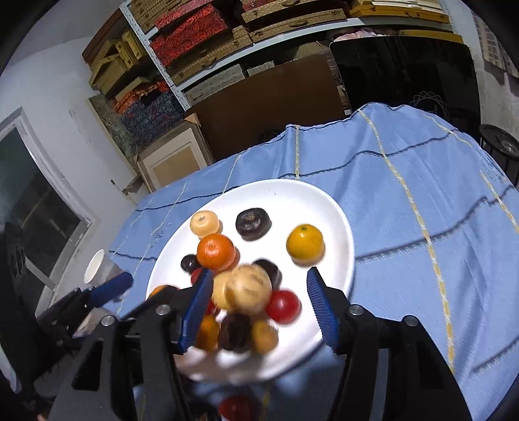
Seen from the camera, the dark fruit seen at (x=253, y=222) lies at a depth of 23.9 cm.
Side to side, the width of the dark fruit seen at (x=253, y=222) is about 4.2 cm.
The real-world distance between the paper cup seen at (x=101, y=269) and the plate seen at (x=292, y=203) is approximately 32.7 cm.
